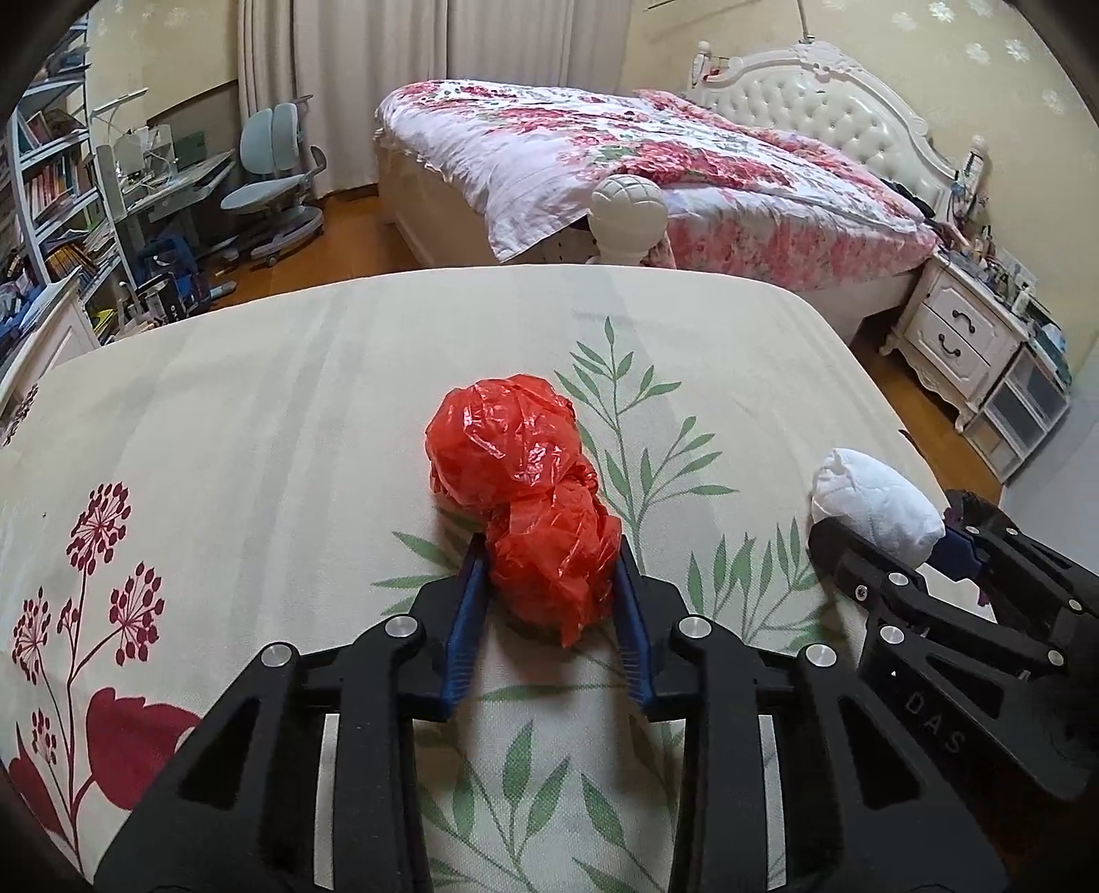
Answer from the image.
(1) Compared with the right side of the image, does the left side show more or less of the cream floral cloth @ (x=215, y=488)? Answer in JSON.
Solution: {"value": "more"}
(2) Gust hitting the cream floral cloth @ (x=215, y=488) on its centre-facing side: would it move right or left in the photo? Answer in JSON.
Solution: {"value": "left"}
